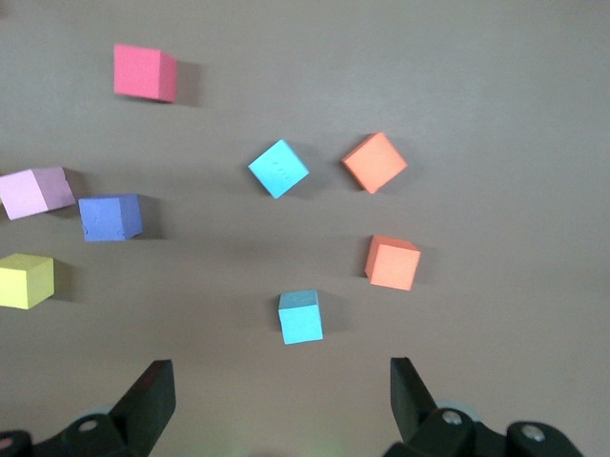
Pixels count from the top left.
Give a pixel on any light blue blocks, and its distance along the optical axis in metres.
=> (300, 316), 0.551 meters
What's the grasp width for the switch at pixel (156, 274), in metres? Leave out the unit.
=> Not in frame
